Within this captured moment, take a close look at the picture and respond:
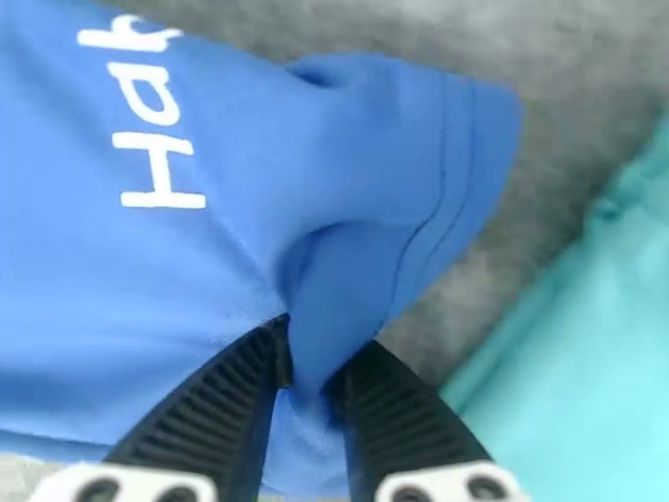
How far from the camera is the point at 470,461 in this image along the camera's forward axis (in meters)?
0.082

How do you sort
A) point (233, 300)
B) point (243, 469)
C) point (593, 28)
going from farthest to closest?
point (233, 300)
point (593, 28)
point (243, 469)

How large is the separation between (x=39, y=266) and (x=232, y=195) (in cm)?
5.8

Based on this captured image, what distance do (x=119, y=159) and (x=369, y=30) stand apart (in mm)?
68

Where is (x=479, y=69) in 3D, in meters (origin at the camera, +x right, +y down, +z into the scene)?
(0.031, -0.042, 0.110)

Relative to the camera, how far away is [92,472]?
0.072m

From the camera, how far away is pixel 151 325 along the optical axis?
138 mm

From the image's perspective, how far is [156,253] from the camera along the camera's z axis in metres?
0.128

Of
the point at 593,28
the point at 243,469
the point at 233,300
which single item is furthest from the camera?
the point at 233,300

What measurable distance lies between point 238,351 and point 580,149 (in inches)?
3.87

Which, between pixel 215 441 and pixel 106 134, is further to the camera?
pixel 106 134

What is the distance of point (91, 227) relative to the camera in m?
0.125

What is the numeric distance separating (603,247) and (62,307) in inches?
5.65

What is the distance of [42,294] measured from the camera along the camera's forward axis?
0.431 feet

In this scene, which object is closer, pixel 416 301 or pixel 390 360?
pixel 390 360

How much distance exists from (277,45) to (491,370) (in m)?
0.105

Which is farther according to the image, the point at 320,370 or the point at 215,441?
the point at 320,370

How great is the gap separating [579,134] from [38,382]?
168mm

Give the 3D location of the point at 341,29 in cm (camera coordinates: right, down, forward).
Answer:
(-0.1, -5.1, 10.8)

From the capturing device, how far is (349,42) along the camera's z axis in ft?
0.357

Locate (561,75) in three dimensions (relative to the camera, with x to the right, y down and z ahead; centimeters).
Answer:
(5.1, -4.1, 11.0)

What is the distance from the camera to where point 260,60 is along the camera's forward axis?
107 mm

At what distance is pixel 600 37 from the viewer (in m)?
0.106
